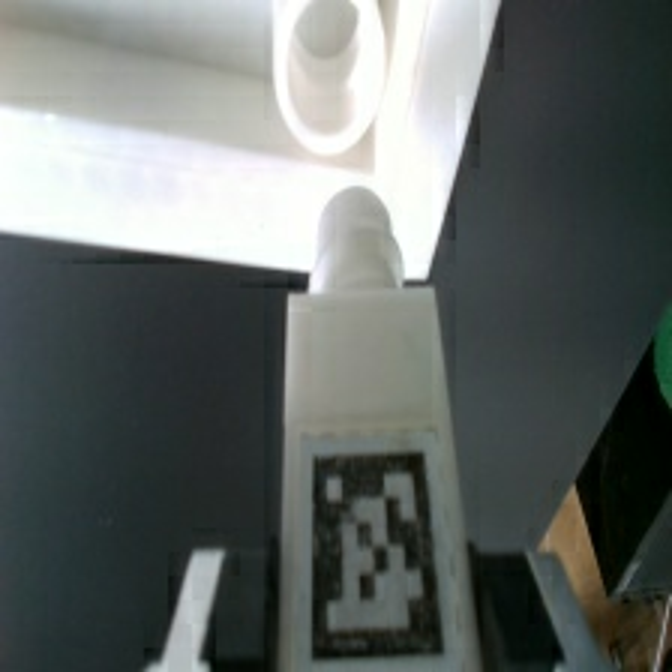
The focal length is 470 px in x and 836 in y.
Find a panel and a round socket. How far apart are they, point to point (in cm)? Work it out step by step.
Panel: at (151, 181), depth ≈ 14.7 cm
Round socket: at (331, 61), depth ≈ 16.0 cm
Offset in the image plane ≈ 6.1 cm
Depth offset = 16.0 - 14.7 = 1.3 cm
Distance = √(offset in the image plane² + depth offset²) = √(6.1² + 1.3²) = 6.2 cm
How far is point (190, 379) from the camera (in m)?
0.227
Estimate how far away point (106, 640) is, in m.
0.322
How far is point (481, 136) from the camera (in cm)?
18.8
